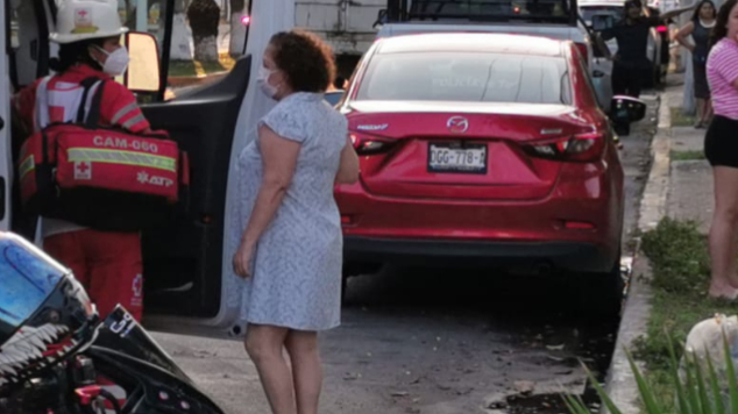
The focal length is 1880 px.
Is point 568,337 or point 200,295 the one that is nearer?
point 200,295

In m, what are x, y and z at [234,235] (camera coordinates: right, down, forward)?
(-0.49, 0.10, 6.88)

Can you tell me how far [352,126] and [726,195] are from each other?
1963mm

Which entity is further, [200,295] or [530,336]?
[530,336]

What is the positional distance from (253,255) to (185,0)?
5.25ft

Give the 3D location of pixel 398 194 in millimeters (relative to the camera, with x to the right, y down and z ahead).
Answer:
(151, -63, 9665)

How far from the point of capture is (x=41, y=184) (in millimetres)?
6507

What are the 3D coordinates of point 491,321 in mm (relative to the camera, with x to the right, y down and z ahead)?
(653, 610, 10106)

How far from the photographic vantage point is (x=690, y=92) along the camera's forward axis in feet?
80.0

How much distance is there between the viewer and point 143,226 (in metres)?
6.60

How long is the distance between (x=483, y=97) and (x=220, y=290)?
3.47 metres

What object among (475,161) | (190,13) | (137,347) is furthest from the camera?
(475,161)

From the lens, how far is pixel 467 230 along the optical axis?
9.59 m

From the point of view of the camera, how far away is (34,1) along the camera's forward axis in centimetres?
756

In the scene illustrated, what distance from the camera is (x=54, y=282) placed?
317 cm

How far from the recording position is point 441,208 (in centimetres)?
960

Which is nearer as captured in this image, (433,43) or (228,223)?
(228,223)

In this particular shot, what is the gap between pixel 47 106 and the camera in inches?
265

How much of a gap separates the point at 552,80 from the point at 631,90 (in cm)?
1651

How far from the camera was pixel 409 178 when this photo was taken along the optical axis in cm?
965

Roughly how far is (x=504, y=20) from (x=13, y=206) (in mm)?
11651

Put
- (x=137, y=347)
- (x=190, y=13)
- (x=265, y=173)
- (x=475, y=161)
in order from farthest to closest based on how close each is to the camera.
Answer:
(x=475, y=161), (x=190, y=13), (x=265, y=173), (x=137, y=347)

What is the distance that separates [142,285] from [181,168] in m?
0.60
